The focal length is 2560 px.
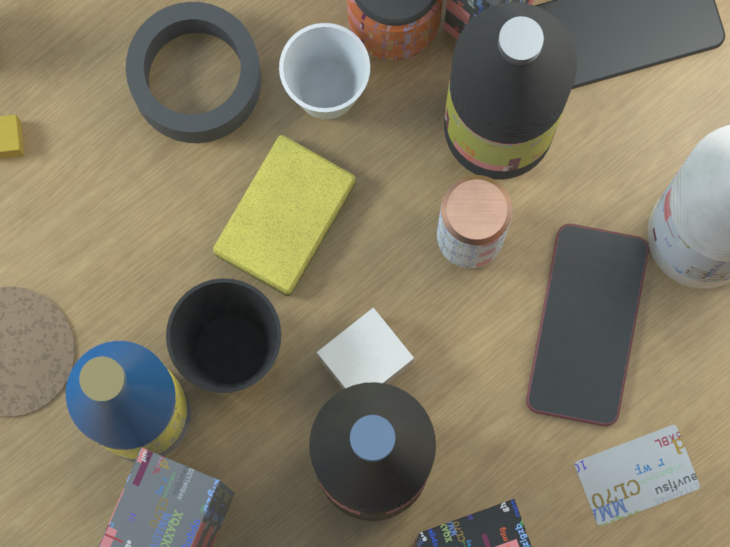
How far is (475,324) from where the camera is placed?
2.02 metres

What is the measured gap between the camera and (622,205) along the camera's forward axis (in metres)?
2.03

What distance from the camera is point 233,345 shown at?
6.594 ft

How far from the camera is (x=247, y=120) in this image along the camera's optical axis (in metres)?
2.04

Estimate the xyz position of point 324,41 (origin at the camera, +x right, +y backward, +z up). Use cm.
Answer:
(-3.2, -199.5, 18.1)

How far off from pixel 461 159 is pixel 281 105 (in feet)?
0.50

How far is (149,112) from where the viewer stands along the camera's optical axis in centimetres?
199.0

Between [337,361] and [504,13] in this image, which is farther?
[337,361]

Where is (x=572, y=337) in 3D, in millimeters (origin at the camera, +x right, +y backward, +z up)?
(163, -2005, -50)

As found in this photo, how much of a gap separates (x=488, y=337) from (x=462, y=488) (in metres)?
0.12

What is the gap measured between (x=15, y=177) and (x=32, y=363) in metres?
0.15

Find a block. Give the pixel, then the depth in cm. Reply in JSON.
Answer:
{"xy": [366, 353], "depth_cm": 196.7}

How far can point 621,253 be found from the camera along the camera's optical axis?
2014mm

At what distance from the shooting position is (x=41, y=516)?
199.7cm

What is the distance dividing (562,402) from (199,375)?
0.28m

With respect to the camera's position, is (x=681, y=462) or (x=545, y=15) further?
(x=681, y=462)

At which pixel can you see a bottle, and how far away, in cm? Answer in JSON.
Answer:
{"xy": [127, 400], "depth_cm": 176.2}

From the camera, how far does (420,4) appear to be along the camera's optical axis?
1920mm
